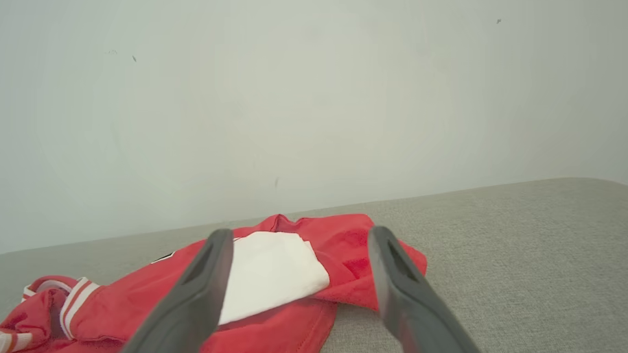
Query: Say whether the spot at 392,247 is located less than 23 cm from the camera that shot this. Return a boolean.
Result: true
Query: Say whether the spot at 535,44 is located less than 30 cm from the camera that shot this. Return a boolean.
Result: false
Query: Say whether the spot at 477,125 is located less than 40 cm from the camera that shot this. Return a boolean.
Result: false
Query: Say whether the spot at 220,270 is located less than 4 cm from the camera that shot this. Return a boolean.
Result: false
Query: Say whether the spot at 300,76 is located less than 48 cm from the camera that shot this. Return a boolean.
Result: false
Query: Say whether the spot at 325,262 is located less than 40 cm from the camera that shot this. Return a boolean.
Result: true
